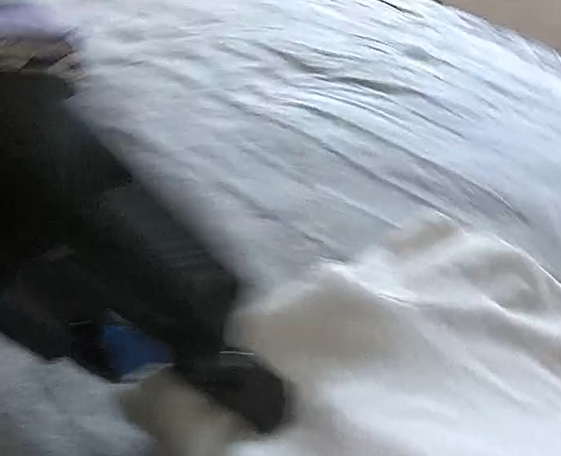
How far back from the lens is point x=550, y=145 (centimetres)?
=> 61.2
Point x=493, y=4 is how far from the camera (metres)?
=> 2.221
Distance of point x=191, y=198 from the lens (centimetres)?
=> 33.4
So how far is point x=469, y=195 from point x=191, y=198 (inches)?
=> 8.3
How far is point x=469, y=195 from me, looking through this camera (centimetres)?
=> 43.1
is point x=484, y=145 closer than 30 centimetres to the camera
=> no
